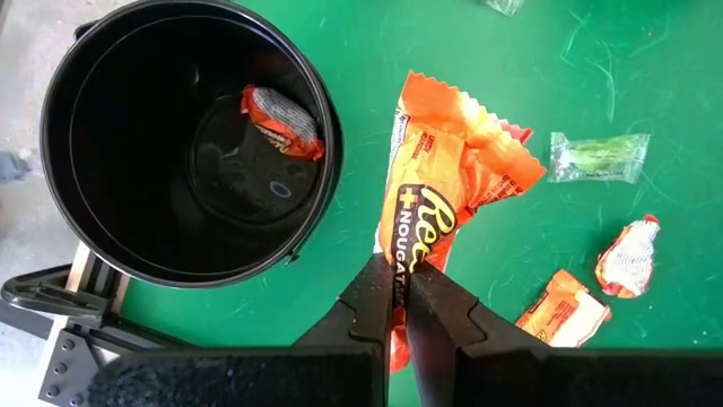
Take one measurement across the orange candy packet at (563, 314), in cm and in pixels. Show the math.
Actual span ≈ 4.7 cm
Edge pixels: (540, 296), (590, 336)
Span in pixels = sqrt((590 - 540)^2 + (336 - 296)^2) = 64 px
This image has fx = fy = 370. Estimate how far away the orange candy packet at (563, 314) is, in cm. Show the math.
Depth = focal length * actual span / span in pixels = 370 * 4.7 / 64 = 27.2 cm
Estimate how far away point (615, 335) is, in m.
0.30
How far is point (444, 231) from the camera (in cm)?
10.0
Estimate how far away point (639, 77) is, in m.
0.29
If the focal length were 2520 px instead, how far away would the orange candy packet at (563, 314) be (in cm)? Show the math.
Depth = focal length * actual span / span in pixels = 2520 * 4.7 / 64 = 185.1 cm
